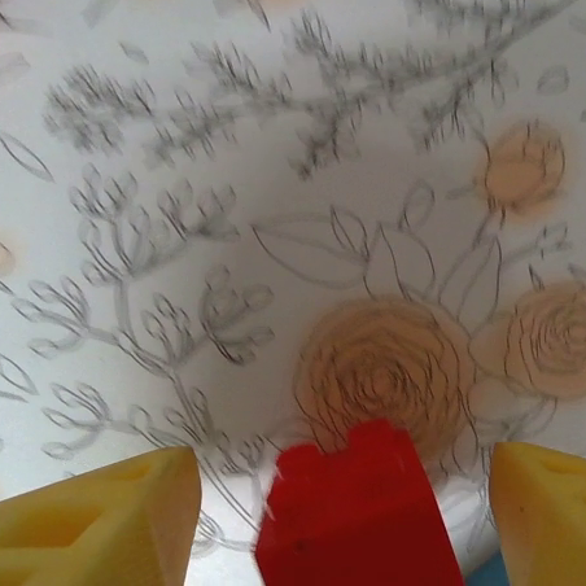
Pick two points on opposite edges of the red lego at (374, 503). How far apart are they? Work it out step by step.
True size ≈ 3.1 cm
Edge pixels: (267, 503), (436, 503)
Size in the image = 436 - 267 = 169 px
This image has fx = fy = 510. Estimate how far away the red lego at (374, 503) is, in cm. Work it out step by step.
Distance from the camera = focal length * true size / size in the image = 510 * 3.1 / 169 = 9.4 cm
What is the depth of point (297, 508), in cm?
9.1
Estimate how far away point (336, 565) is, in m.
0.084
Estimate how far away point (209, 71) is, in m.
0.109
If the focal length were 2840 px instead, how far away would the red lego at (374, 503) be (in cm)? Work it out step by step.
Distance from the camera = focal length * true size / size in the image = 2840 * 3.1 / 169 = 52.1 cm
